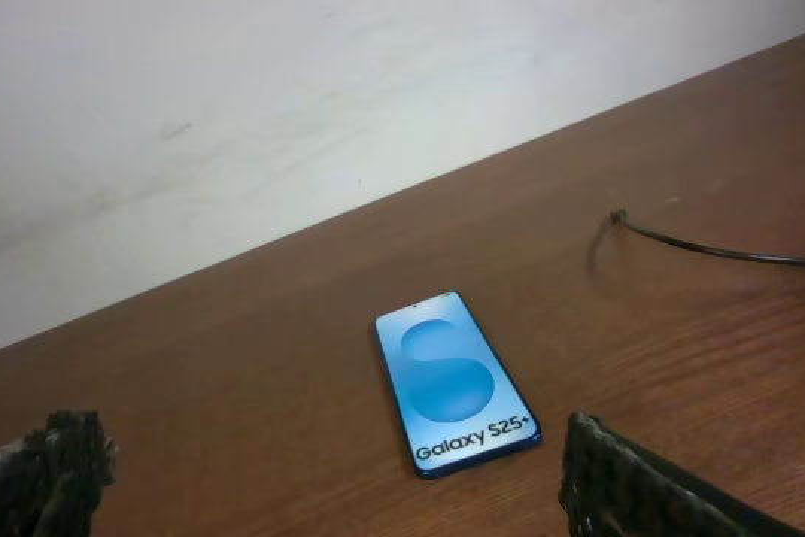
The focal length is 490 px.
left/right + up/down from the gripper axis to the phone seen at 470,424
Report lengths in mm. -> It's 76 mm right and 139 mm down in the gripper's frame.
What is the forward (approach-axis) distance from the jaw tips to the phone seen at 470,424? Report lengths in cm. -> Looks like 14.9 cm.
